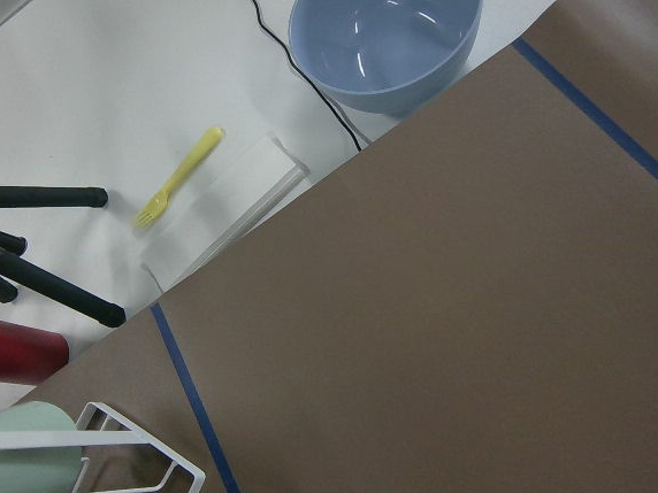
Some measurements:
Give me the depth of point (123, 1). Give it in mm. 824 millimeters
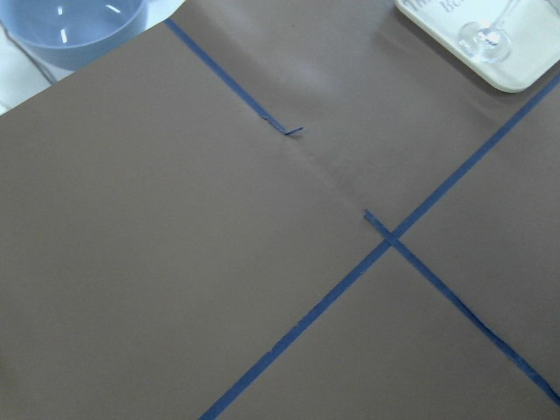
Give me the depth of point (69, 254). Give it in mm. 408 millimeters
